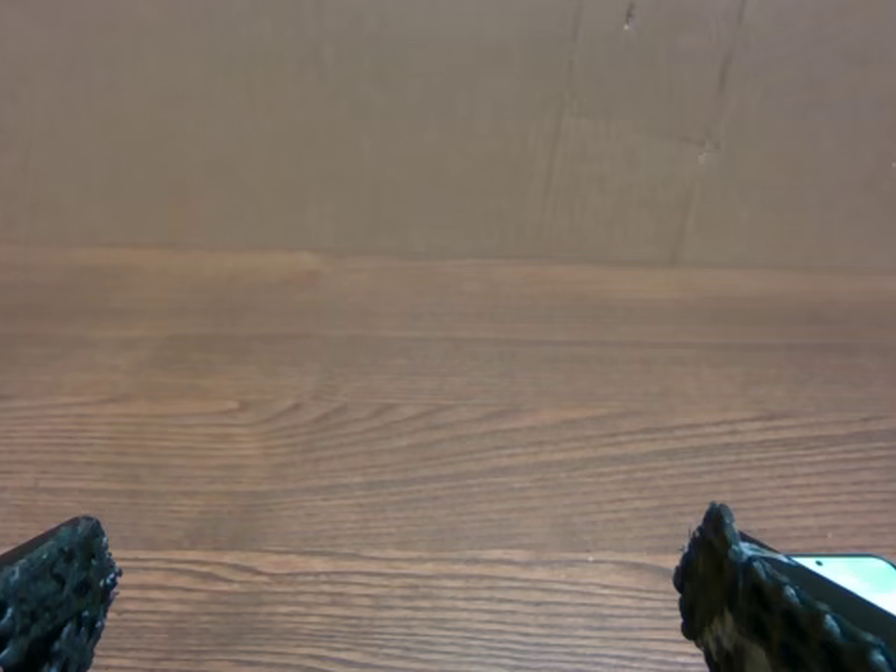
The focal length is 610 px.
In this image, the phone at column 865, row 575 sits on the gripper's right.
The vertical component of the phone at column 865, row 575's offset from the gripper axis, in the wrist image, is 0.156 metres down.
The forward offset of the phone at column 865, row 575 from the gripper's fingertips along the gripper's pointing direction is 0.137 metres.
